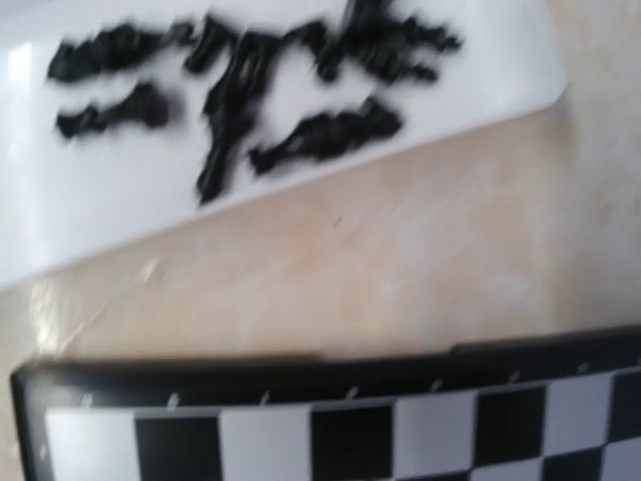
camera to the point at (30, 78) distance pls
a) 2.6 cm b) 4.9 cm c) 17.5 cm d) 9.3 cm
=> c
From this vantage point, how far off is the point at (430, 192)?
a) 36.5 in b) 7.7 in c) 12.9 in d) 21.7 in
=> b
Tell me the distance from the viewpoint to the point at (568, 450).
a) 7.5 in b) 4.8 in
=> a
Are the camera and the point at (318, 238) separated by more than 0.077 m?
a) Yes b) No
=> a
